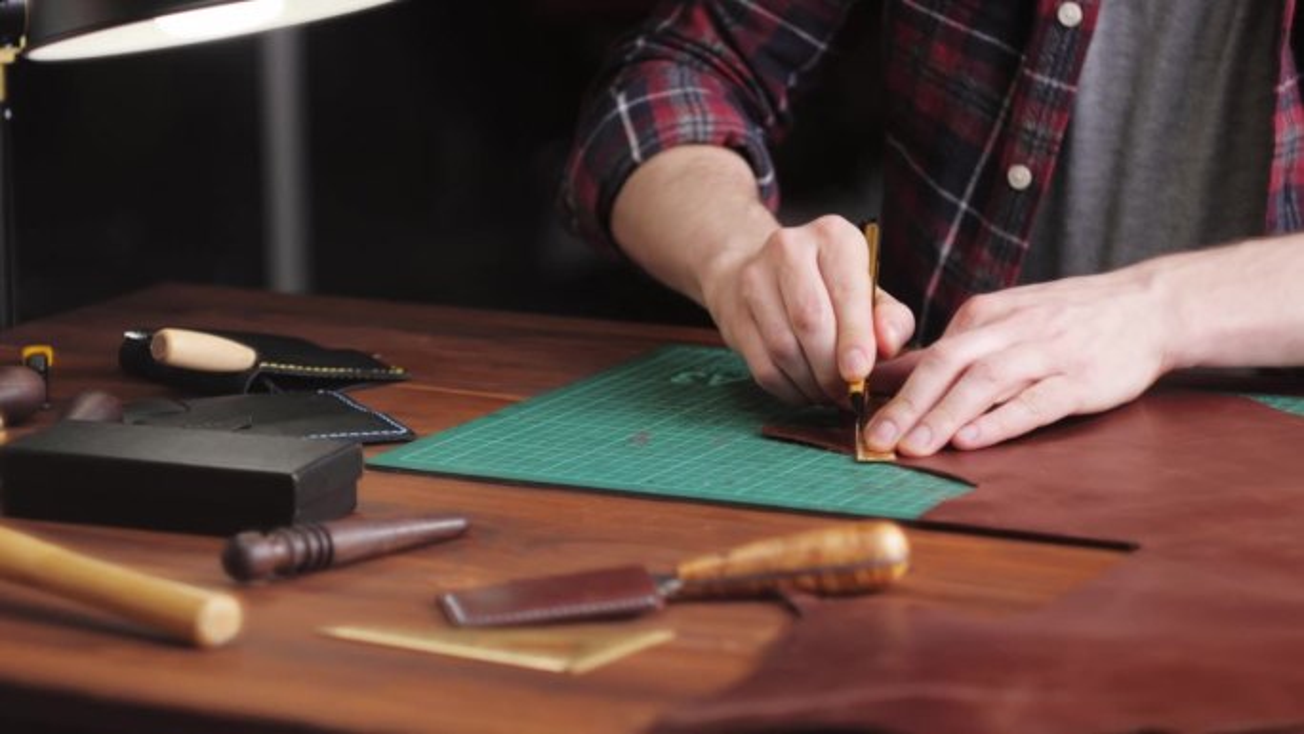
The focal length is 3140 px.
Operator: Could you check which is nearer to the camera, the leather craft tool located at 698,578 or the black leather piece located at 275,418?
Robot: That would be the leather craft tool.
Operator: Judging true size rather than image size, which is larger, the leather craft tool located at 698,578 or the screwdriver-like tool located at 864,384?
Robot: Going with the leather craft tool.
